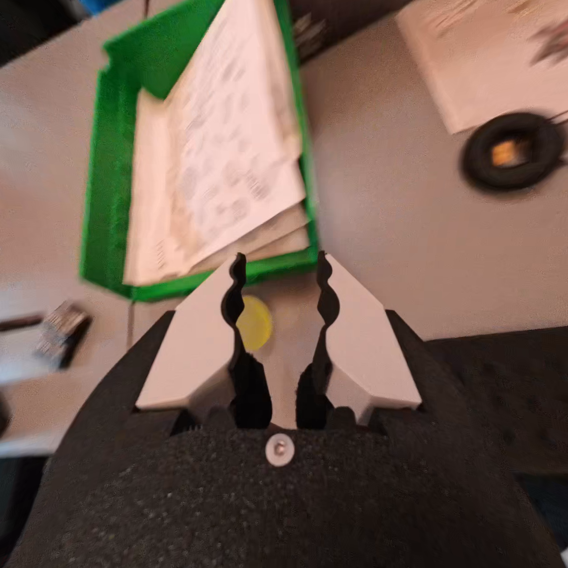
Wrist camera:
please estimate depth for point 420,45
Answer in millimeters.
281 mm.

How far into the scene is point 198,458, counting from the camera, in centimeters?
4.8 cm.

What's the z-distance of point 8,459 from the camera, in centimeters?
56.1 cm.

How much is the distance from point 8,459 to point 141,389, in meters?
0.874 m.

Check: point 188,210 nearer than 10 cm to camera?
Nope.

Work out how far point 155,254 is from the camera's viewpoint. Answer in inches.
10.4 in.

